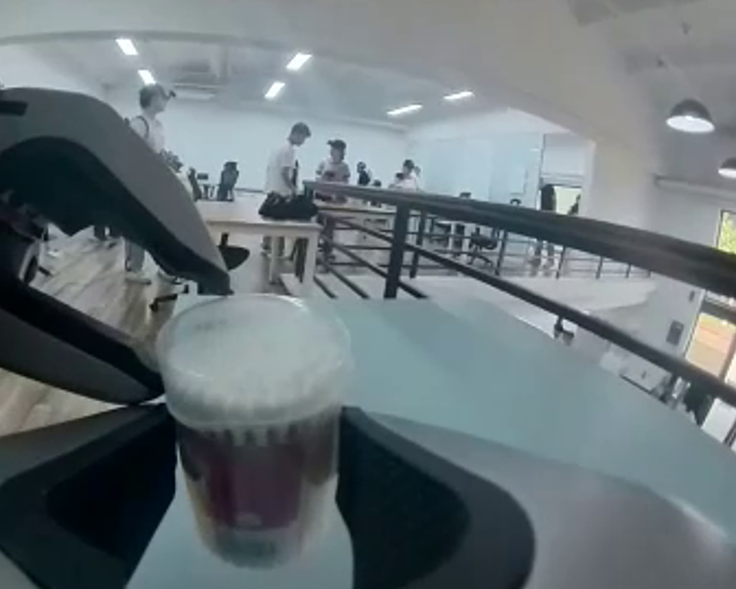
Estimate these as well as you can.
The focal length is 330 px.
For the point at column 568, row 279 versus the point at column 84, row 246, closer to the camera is the point at column 84, row 246.
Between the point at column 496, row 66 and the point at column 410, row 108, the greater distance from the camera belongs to the point at column 410, row 108.
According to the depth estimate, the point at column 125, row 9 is 1.53 metres from the camera.
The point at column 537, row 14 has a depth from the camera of 3.11 metres.
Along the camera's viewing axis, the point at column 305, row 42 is 2.29 metres out.
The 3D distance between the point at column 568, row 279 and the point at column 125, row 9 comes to 6.47 metres.
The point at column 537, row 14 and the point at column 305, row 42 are 2.96 metres apart.
